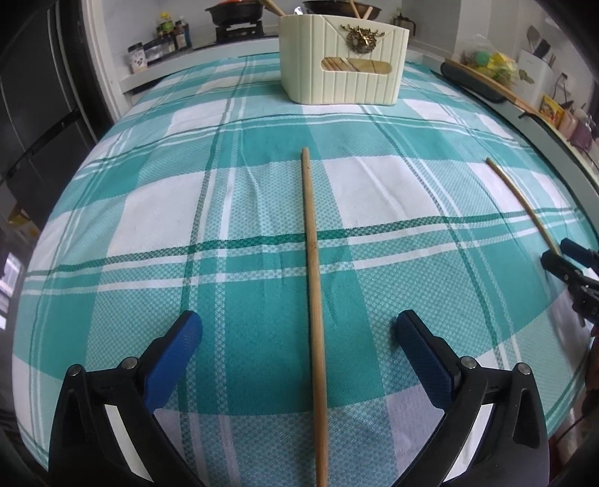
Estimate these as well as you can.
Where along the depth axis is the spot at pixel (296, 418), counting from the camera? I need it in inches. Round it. 3 in.
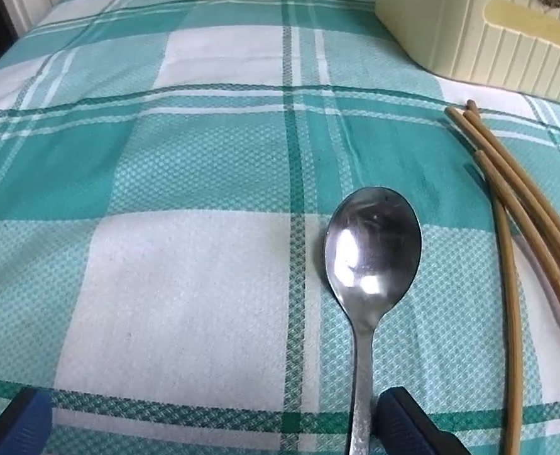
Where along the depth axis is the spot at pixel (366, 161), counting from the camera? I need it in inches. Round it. 7 in.
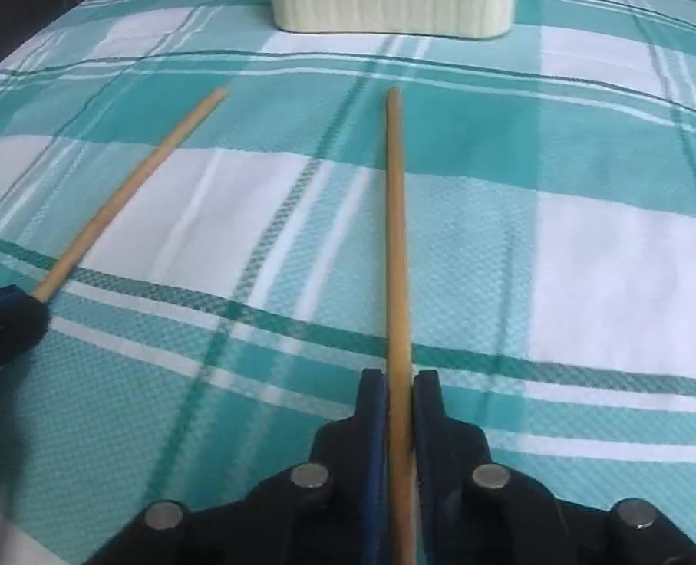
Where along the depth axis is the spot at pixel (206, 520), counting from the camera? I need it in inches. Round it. 3 in.
